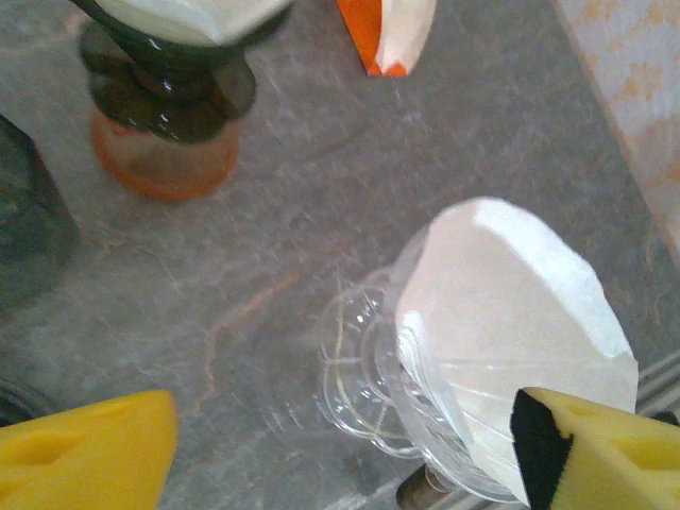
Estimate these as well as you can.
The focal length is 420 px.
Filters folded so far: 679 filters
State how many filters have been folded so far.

So far, 679 filters have been folded.

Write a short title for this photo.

Coffee Drippers on a Grey Countertop

what is distance of the dripper at (367, 372) to the camera
In millimetres, please.

334

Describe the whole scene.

A grey marbled surface holds a clear dripper with a white paper filter in it and a dark green dripper with an orange-brown base. Dark glassy objects sit at the left edge, and an orange and white item lies near the top. Two yellow gripper fingers reach in from the bottom corners.

how much further is the spot at pixel (191, 109) than the filter at (510, 308) from the cam
In millimetres, please.

68

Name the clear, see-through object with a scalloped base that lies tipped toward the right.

It is a clear coffee dripper.

